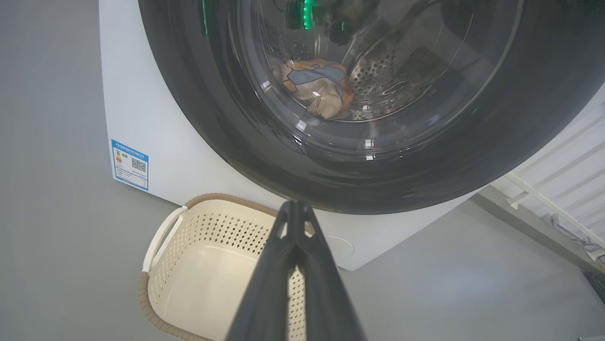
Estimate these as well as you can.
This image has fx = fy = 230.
What's the camera depth reading for the spot at <211, 120> in centimetres? No need to be exact. Digits only. 29
closest to cam between the spot at <348, 246> and the spot at <102, 254>? spot at <102, 254>
Say the depth of the spot at <279, 198>. Report lengths in centimetres. No need to be exact. Digits only. 41
Next, the distance between the spot at <348, 246> and the spot at <102, 254>. Report lengths in centimetres. No need to be exact. Digits only. 44
how far away is the spot at <183, 201> from the camera in this shot
Report lengths in centimetres. No need to be exact. Digits only. 45
Which of these two is further from the camera: the spot at <401, 229>, the spot at <119, 83>? spot at <401, 229>
How far apart, point to point, are the spot at <183, 201> and the spot at <211, 120> in centimetres? No need to be exact. Digits only. 24
